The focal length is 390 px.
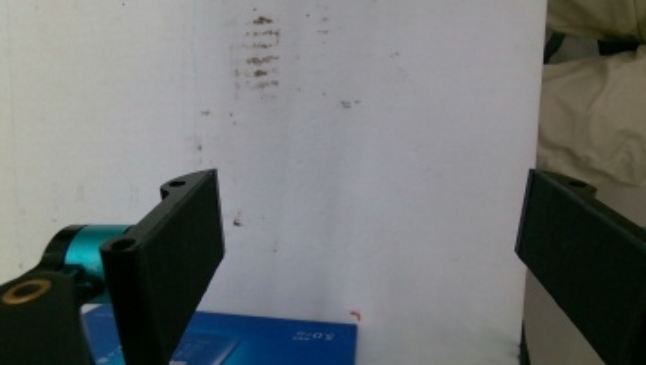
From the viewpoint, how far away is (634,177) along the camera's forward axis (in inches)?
17.22

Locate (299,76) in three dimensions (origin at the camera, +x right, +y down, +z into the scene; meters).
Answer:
(-0.020, -0.093, 0.342)

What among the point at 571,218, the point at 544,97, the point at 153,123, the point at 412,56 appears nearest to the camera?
the point at 571,218

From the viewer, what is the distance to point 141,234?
7.4 centimetres

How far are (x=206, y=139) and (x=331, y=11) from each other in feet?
0.517

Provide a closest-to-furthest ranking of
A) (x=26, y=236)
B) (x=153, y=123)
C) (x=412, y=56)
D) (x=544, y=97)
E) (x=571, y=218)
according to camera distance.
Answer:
(x=571, y=218) → (x=412, y=56) → (x=153, y=123) → (x=26, y=236) → (x=544, y=97)

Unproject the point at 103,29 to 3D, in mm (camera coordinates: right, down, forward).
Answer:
(-199, -139, 360)

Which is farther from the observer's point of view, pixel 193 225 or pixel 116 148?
pixel 116 148

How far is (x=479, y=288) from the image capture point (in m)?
0.337

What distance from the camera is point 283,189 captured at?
35.1cm

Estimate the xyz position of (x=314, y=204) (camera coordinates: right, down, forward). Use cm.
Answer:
(-0.8, 1.9, 34.9)

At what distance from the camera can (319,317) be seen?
355mm

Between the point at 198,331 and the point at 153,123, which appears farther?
the point at 153,123

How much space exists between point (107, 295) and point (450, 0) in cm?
33.6

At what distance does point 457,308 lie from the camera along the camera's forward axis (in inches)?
13.39

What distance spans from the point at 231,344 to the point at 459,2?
0.337 metres

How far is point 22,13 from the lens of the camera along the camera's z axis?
36.8 cm

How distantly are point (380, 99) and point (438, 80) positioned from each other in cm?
5.1

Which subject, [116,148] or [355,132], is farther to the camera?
[116,148]

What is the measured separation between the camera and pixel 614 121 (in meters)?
0.414

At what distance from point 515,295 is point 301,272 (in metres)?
0.189

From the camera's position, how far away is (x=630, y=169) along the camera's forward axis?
43.2cm

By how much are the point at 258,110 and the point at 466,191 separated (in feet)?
0.641
